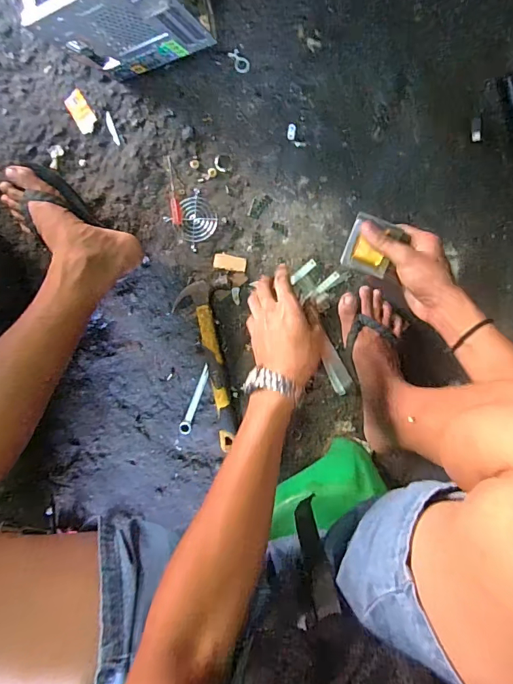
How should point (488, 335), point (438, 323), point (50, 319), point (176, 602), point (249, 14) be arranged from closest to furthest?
point (176, 602) → point (488, 335) → point (438, 323) → point (50, 319) → point (249, 14)

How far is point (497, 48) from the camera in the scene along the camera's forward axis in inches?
23.67

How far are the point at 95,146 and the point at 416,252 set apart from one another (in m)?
0.556

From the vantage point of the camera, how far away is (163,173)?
0.678 meters

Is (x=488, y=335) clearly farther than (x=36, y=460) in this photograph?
No

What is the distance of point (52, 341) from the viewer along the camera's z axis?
550 mm

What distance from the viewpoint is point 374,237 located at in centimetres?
46.0

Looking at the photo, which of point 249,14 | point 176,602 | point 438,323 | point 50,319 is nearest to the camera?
point 176,602

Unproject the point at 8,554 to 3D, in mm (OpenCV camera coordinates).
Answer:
(-256, 216, 483)

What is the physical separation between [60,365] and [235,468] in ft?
0.972

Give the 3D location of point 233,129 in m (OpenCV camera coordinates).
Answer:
(-0.038, -0.359, 0.662)

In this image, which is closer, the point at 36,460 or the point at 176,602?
the point at 176,602

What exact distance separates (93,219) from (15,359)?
0.287m

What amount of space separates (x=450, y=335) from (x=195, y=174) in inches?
18.69

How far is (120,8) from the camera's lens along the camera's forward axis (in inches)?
19.74

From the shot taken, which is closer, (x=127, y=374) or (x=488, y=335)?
(x=488, y=335)

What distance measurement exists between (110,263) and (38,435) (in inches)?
12.65

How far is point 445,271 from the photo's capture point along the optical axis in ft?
1.441

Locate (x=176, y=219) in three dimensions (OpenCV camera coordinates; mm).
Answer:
(-131, -205, 675)

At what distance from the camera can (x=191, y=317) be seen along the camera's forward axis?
69.3 centimetres

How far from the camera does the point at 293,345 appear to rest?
18.43 inches

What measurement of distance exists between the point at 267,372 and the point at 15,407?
299 millimetres

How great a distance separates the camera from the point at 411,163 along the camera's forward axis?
65.7 cm
